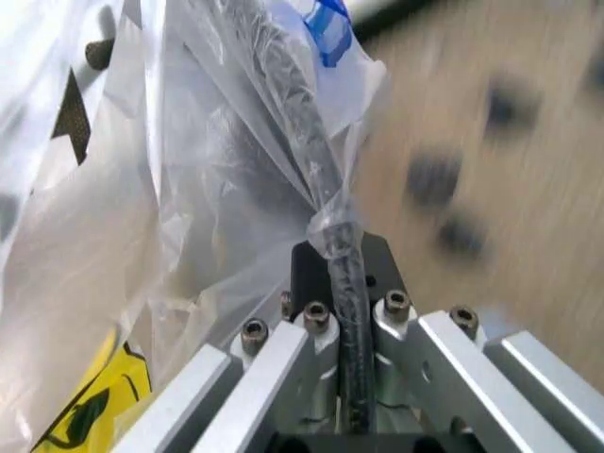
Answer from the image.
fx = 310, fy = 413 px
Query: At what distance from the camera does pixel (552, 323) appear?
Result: approx. 25.0cm
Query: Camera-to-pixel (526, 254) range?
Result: approx. 27.3cm
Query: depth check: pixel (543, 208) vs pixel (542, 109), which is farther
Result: pixel (542, 109)
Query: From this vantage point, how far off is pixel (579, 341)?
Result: approx. 23.7cm
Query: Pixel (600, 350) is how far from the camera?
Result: approx. 22.9cm
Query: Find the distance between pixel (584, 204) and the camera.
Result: approx. 26.3cm
